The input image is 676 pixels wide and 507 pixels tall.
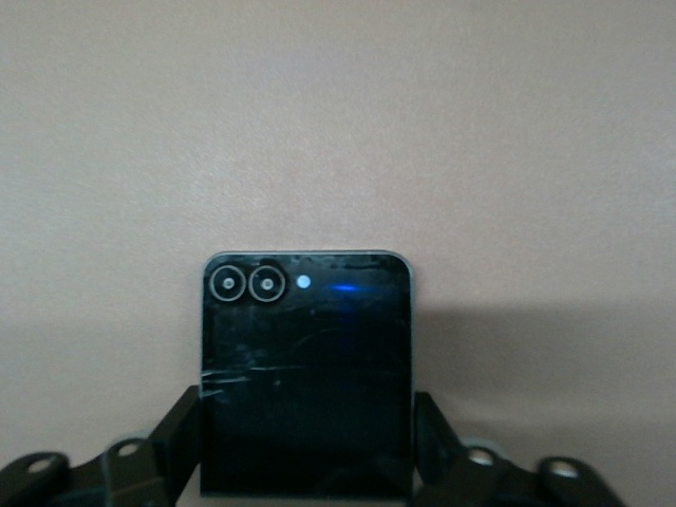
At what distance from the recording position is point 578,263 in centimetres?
14.4

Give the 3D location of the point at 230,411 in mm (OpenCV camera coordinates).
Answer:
(-37, 52, 136)

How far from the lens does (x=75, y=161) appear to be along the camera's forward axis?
159mm

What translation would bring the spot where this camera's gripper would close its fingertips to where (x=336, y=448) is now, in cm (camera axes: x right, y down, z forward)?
(0.9, 0.4, -3.0)

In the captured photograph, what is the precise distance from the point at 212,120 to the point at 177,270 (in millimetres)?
59

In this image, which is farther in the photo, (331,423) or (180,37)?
(180,37)

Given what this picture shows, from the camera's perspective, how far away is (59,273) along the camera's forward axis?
0.16m

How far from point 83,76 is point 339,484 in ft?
0.59

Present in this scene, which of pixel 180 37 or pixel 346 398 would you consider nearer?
pixel 346 398

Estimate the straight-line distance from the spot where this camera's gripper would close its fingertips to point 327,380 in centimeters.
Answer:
3.4

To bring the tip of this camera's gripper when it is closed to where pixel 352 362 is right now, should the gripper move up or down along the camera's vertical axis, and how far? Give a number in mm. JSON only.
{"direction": "up", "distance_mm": 24}

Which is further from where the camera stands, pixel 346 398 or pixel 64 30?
pixel 64 30

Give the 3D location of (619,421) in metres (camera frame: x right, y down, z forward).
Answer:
(0.097, 0.058, 0.141)

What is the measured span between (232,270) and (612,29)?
0.16 metres

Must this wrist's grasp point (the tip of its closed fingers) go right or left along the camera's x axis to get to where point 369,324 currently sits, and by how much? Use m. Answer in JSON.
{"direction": "right", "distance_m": 0.020}

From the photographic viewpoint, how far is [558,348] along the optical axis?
0.469 ft

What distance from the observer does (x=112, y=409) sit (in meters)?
0.15

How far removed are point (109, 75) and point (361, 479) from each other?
17.6 centimetres

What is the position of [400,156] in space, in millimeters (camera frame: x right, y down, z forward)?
(22, -36, 150)

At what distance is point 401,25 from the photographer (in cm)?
15.2

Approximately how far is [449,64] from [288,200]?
0.08m

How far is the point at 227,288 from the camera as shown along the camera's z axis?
139mm

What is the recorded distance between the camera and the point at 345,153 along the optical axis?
151mm

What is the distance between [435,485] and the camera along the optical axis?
0.09 m

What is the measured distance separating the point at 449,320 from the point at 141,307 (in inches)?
4.53
